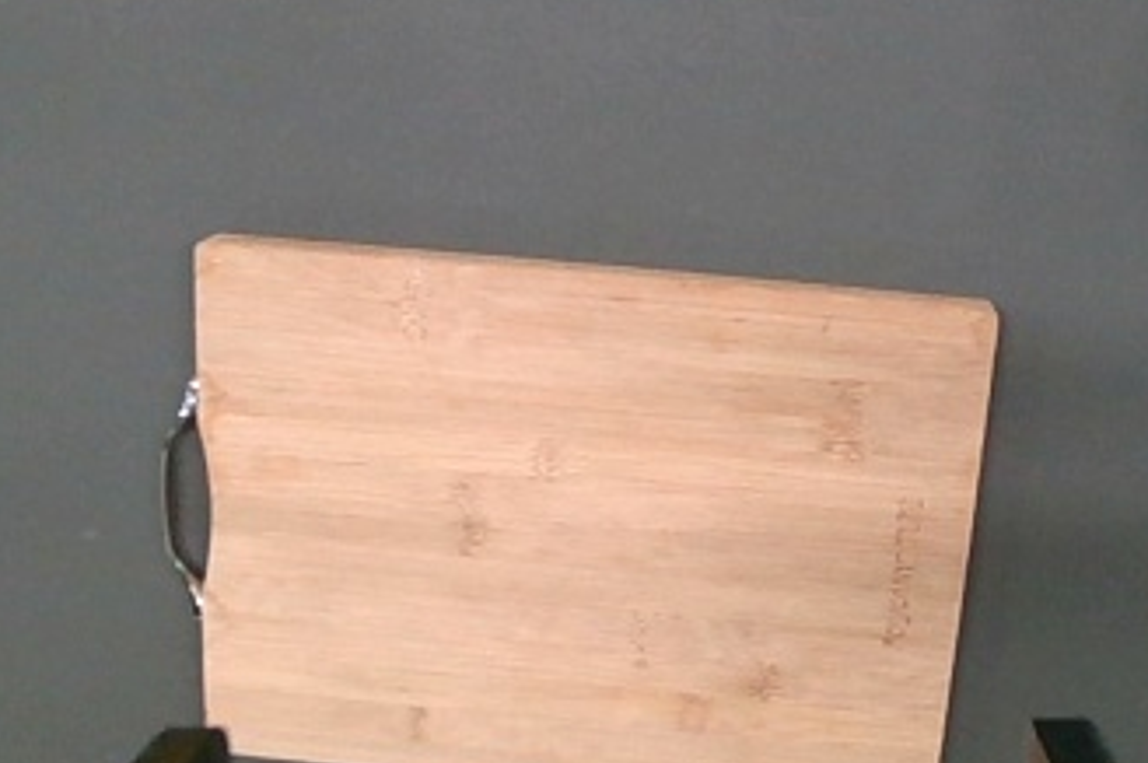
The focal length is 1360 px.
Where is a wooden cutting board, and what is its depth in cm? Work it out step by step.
Position in the image: (565, 526)
Edge pixels: (210, 492), (962, 562)
Size in the image = √((962 - 210)² + (562 - 492)²) = 755 px
Real size ≈ 32.5 cm
Distance = focal length × real size / size in the image = 1360 × 32.5 / 755 = 58.5 cm
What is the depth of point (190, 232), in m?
0.57
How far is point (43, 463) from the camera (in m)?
0.60
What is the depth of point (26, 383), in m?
0.59
